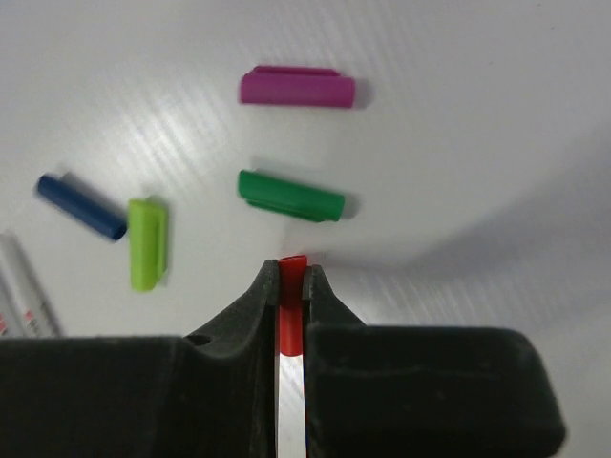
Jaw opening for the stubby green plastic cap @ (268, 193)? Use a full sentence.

To fit around the stubby green plastic cap @ (268, 193), the fingers should spread 13mm.

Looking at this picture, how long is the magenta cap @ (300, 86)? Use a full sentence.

The object referred to as the magenta cap @ (300, 86) is roughly 41mm long.

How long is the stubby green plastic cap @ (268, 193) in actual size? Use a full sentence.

From one end to the other, the stubby green plastic cap @ (268, 193) is roughly 42mm.

